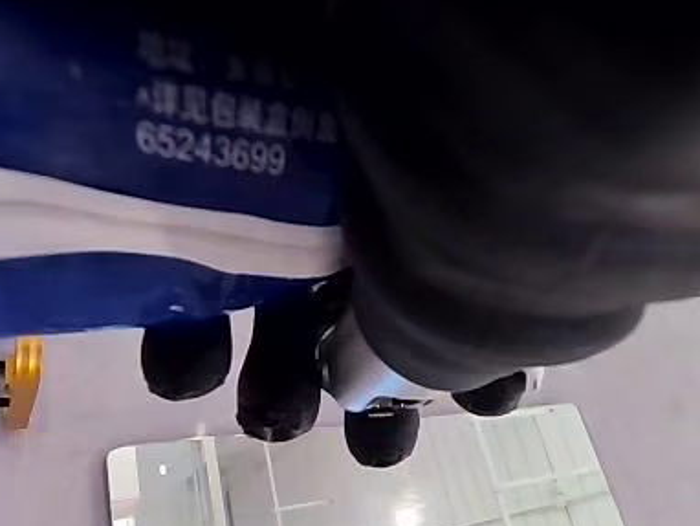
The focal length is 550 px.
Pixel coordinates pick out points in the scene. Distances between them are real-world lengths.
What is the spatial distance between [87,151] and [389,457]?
0.10 m

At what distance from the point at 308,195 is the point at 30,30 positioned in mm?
37

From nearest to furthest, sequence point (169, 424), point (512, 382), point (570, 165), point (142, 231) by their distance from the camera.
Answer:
point (570, 165), point (142, 231), point (512, 382), point (169, 424)

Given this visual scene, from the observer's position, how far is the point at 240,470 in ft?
1.38

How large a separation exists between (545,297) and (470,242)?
0.040 ft

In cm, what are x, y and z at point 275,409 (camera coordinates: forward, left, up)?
(11.7, 1.6, -3.2)

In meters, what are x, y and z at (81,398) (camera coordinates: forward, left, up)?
(0.397, 0.194, -0.099)

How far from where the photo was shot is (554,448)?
608mm

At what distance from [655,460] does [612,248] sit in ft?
2.47

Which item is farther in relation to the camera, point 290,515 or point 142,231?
point 290,515

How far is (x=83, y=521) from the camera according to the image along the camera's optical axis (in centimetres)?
35.6

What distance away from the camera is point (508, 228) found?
67 millimetres

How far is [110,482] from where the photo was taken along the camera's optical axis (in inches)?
14.72

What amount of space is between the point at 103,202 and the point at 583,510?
25.97 inches

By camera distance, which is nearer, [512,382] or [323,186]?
[323,186]

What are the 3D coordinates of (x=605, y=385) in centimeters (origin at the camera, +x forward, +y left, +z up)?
(70.0, -33.2, -16.0)

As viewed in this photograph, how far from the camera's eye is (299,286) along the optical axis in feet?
0.32

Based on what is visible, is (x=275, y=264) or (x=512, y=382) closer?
(x=275, y=264)

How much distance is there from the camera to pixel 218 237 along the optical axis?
0.274 feet

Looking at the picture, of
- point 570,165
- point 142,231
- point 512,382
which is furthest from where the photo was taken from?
point 512,382

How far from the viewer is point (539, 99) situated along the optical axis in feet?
0.19

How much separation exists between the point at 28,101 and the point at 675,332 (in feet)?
3.19

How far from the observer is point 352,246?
0.266ft
